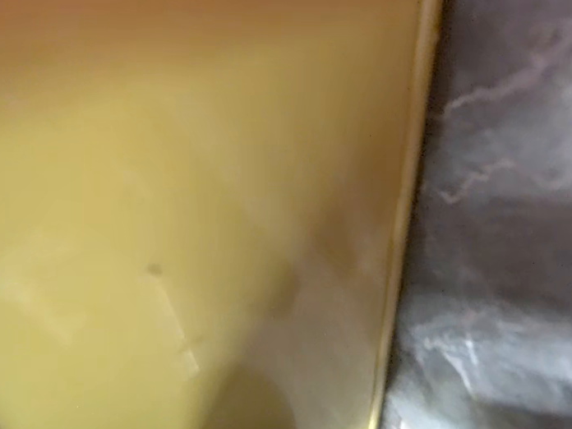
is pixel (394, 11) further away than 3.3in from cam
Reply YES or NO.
NO
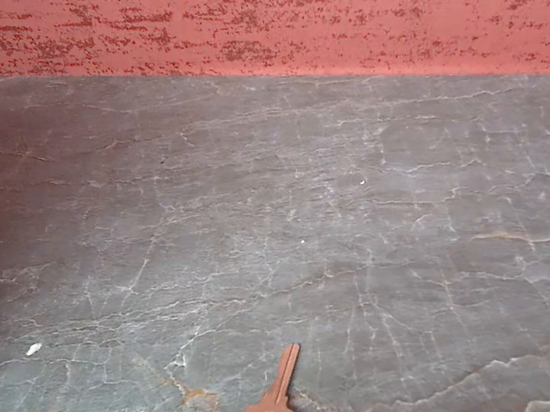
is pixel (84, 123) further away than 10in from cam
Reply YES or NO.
YES
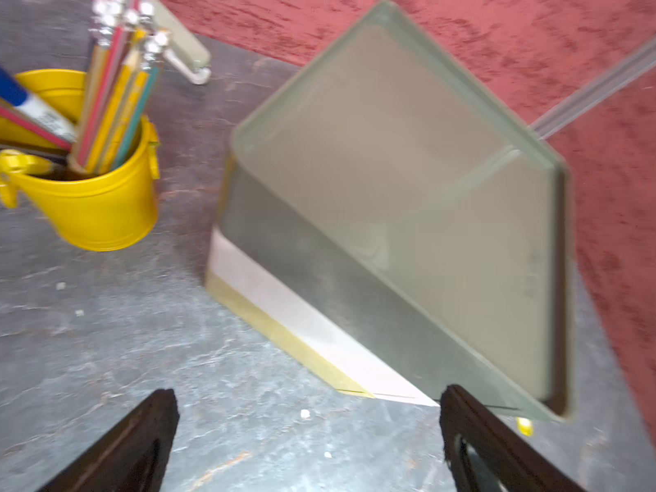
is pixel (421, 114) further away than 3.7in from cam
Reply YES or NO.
YES
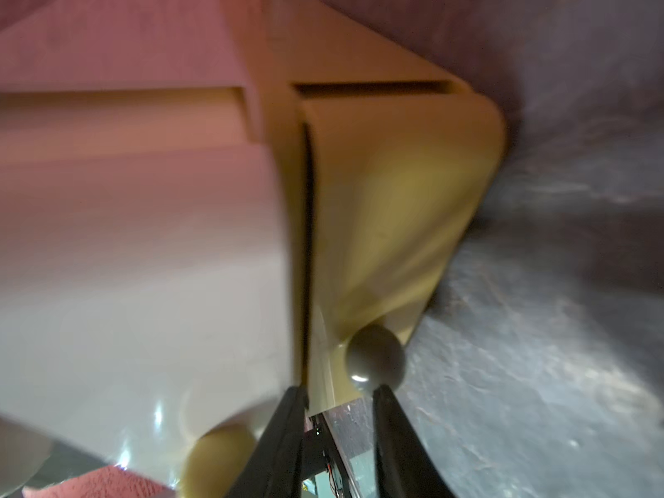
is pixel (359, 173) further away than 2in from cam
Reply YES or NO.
YES
